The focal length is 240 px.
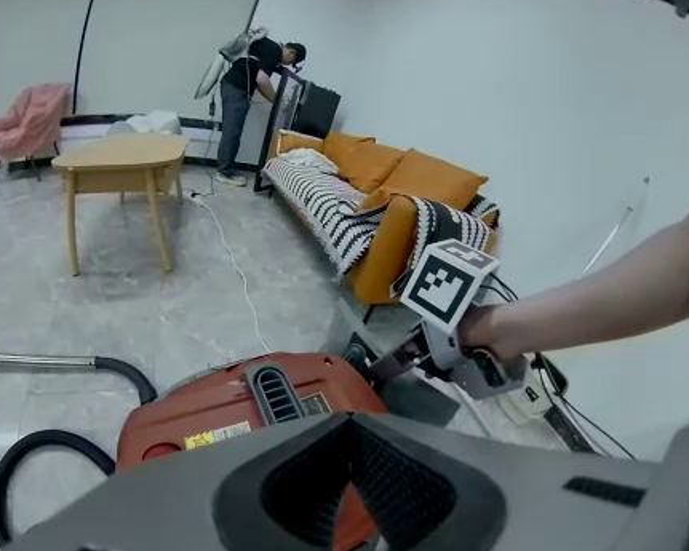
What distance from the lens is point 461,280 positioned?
0.21 meters

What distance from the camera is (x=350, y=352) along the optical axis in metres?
0.30

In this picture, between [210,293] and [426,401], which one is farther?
[210,293]

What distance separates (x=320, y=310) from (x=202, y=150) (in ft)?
8.28

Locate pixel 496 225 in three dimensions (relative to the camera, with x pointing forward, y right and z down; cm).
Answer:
(110.6, 75.8, -26.0)

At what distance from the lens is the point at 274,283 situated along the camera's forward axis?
1.07 m

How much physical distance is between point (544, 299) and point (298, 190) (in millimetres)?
1329

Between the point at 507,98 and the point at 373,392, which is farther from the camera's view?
the point at 507,98

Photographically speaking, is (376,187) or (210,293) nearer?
(210,293)

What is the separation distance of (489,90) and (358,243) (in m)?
1.21

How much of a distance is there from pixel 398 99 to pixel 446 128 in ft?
1.90

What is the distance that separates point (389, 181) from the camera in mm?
1324

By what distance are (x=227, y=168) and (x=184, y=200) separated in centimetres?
73.7

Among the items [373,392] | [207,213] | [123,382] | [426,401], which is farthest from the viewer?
[207,213]

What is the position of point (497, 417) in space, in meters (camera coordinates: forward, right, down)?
(0.793, 0.627, 0.567)

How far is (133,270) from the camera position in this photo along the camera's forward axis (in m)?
0.83

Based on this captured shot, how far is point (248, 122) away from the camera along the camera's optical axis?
2.36 m

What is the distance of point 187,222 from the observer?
1287 millimetres

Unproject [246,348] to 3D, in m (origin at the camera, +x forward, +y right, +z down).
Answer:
(0.737, -0.319, 0.236)

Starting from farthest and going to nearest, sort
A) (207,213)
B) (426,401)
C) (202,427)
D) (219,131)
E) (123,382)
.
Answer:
(219,131) > (207,213) > (123,382) > (426,401) > (202,427)

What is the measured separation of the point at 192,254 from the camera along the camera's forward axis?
3.448 feet

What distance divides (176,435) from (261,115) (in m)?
3.02

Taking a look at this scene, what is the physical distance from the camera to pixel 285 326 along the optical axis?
0.88 metres
